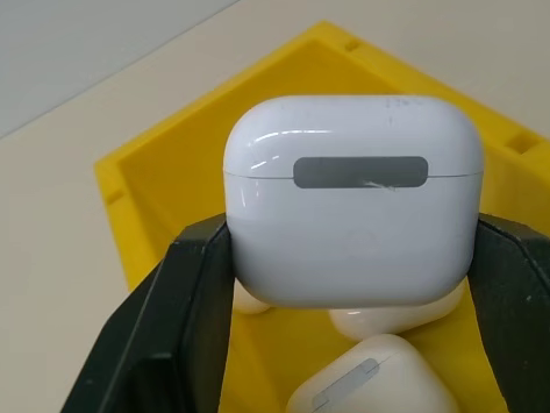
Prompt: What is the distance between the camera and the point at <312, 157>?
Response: About 3.2 inches.

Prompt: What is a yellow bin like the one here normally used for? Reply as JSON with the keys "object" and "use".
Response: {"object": "yellow bin", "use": "holding and sorting small items"}

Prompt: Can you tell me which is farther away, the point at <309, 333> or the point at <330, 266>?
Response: The point at <309, 333>.

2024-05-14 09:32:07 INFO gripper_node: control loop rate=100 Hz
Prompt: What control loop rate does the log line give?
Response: The log line gives a control loop rate of 100 Hz.

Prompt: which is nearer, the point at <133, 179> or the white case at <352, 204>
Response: The white case at <352, 204>.

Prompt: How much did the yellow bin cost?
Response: I can't tell what the yellow bin cost from a photo.

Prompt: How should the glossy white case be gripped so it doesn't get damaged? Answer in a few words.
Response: Gently, by its sides

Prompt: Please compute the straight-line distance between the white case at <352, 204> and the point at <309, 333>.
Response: About 4.2 inches.

